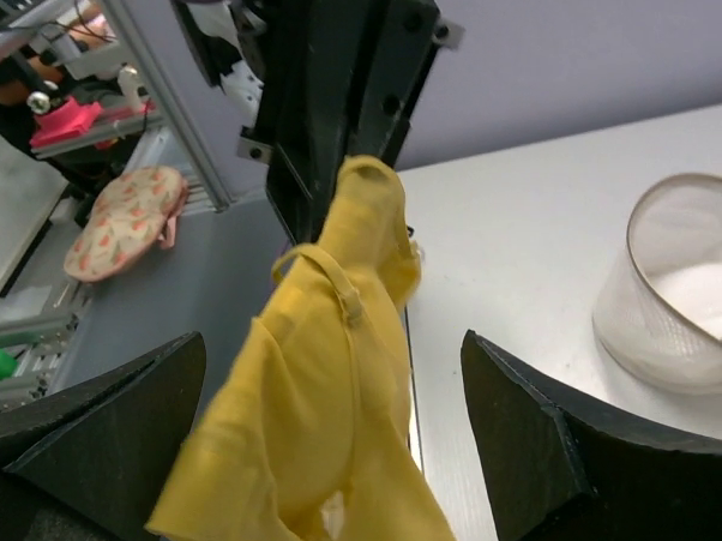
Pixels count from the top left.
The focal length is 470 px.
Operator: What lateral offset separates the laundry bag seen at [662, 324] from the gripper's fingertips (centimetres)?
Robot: 27.0 cm to the right.
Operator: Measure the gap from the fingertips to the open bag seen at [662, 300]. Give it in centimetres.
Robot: Roughly 35.4 cm.
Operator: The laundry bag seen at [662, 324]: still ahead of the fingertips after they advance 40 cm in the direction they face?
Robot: No.
